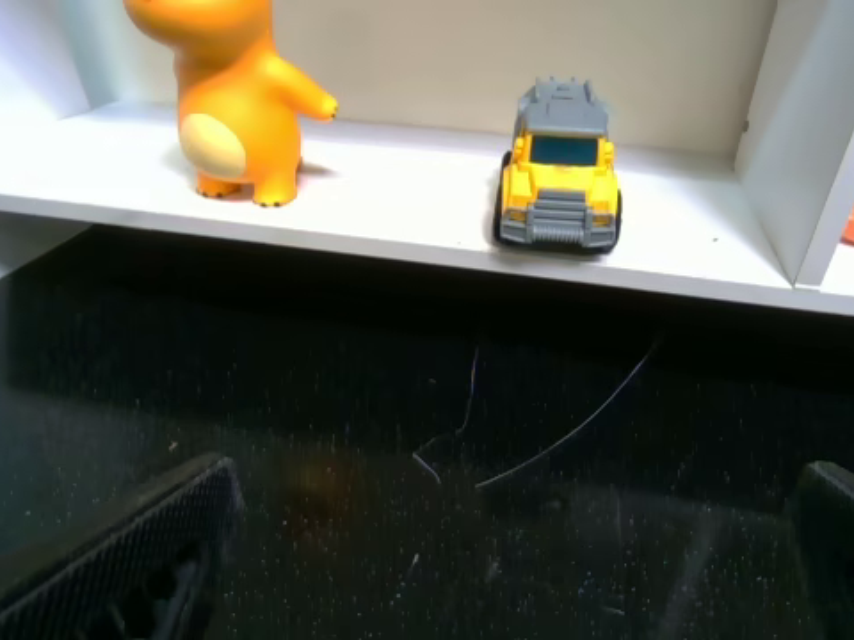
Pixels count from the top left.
Operator: To pick up the yellow truck, how wide is it across (metres)? No need to be exact. Answer in a sentence.
Robot: My estimate is 0.05 metres.
Operator: Say how far the yellow truck at (557,207) is from the orange toy at (246,91). Report lengths in metres. No need to be exact. Tell me briefly.
Robot: Around 0.17 metres, point to point.
